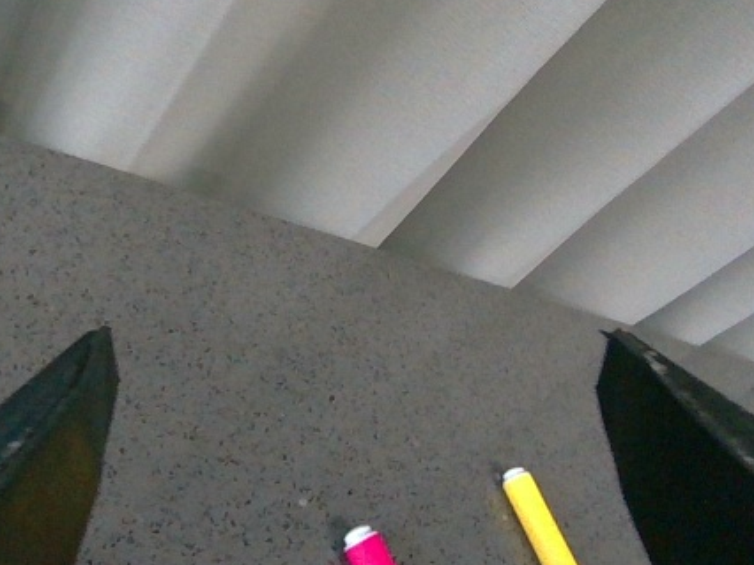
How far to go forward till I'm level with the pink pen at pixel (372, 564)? around 0.096 m
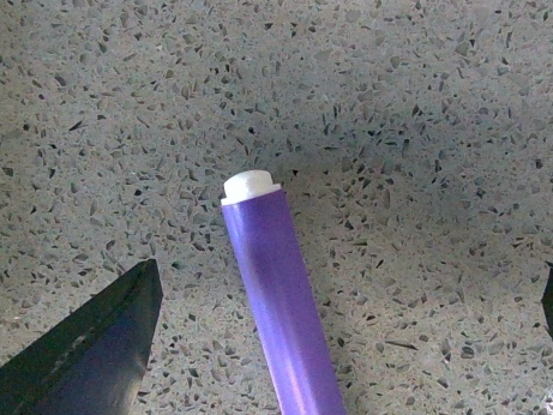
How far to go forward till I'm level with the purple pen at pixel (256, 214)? around 0.017 m
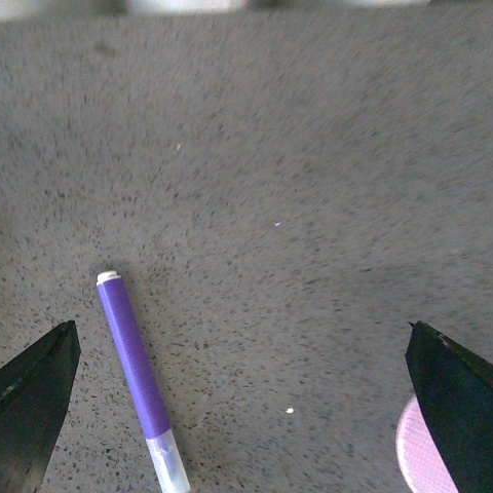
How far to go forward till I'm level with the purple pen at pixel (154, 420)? around 0.074 m
